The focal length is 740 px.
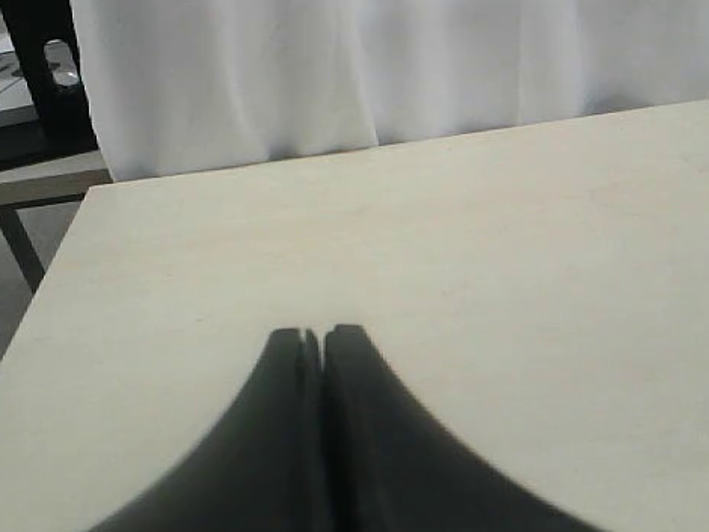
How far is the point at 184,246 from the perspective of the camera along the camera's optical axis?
0.57 metres

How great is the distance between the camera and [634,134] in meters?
0.66

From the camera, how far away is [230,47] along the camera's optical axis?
619 millimetres

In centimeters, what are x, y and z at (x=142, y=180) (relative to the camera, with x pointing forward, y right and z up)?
(68.8, -20.0, 8.1)

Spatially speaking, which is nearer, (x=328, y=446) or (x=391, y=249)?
(x=328, y=446)

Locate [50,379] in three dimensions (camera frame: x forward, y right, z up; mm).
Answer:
(447, -184, -68)

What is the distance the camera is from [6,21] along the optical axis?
0.73 meters

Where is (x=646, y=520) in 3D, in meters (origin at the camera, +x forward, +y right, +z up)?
(0.329, 0.122, -0.106)

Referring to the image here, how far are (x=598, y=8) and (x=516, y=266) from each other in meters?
0.29

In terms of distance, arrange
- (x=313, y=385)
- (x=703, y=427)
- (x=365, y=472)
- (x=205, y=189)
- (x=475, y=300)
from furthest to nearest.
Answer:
(x=205, y=189) → (x=475, y=300) → (x=703, y=427) → (x=313, y=385) → (x=365, y=472)

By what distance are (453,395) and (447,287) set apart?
101 millimetres

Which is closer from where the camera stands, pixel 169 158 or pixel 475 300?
pixel 475 300

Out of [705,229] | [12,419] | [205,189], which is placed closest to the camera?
[12,419]

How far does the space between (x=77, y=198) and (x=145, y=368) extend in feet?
1.19

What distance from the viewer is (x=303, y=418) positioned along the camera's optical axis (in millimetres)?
88

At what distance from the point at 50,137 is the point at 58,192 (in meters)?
0.08

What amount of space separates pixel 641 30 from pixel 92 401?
55.1 cm

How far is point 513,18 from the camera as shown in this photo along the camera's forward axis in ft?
2.11

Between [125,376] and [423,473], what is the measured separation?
39.7 centimetres

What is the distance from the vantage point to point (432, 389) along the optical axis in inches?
16.05

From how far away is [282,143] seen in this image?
685 millimetres

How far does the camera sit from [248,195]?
636mm

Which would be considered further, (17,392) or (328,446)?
(17,392)
